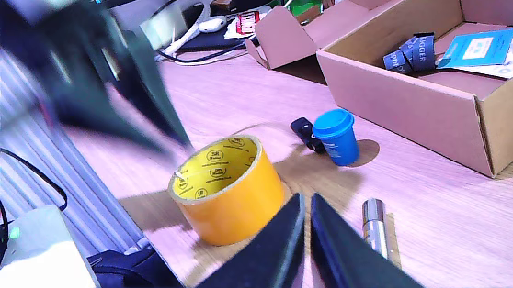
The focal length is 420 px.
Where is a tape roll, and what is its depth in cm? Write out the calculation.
Pixel: (231, 190)
Edges: (186, 218), (271, 163)
Apparent size = √((271 − 186)² + (218 − 163)²) = 101 px
True size ≈ 8.0 cm
Distance from the camera = focal length × true size / apparent size = 420 × 8.0 / 101 = 33.3 cm
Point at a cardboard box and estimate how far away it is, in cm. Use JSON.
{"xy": [450, 93], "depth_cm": 27.0}
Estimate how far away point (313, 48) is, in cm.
47.8
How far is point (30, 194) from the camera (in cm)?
106.7
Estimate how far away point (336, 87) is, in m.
0.433
